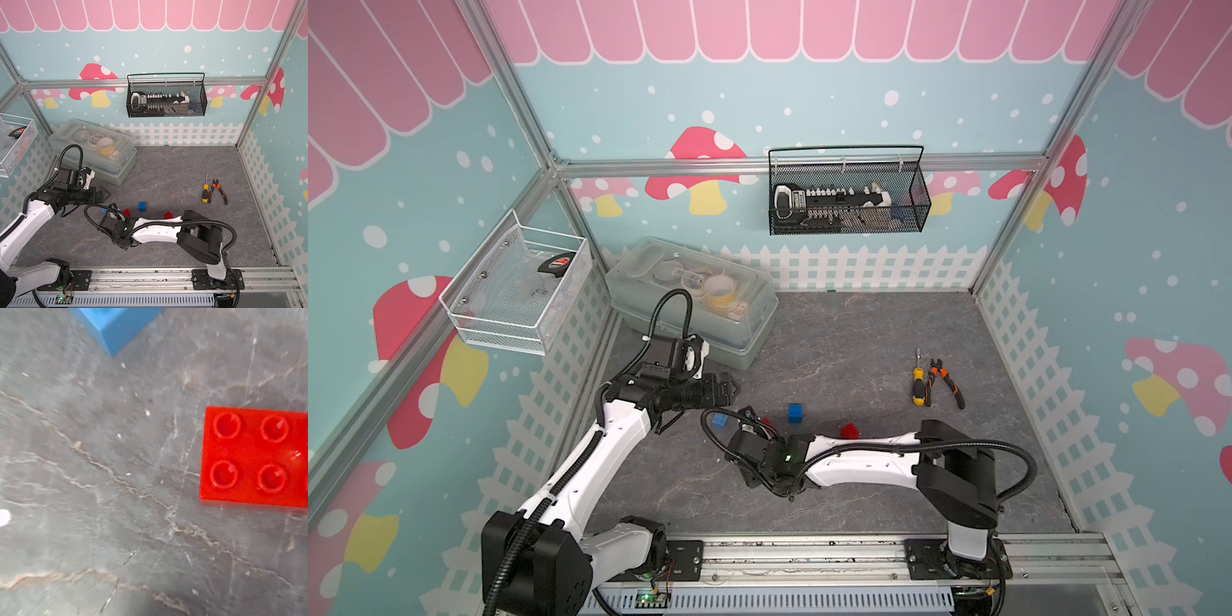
How far would I have to move to get from the spot at (273, 592) to the long red brick at (296, 458) in a straight line? 1.9 inches or so.
Estimate the distance between the camera and the spot at (273, 592). About 5.2 inches.
Give me the direct distance from the spot at (17, 500) to the spot at (52, 595). Looks like 1.6 inches.
Report the depth value at the spot at (235, 348). 6.1 inches, roughly.
Guess how far the long red brick at (296, 458) is from the lens. About 4.8 inches.
Identify the one closer to the camera: the spot at (271, 460) or the spot at (48, 552). The spot at (271, 460) is nearer.
In this image, is the spot at (265, 334) over 2.8 inches away from the camera? Yes
In this picture, how far from the camera is the spot at (17, 500)? 6.0 inches, roughly.
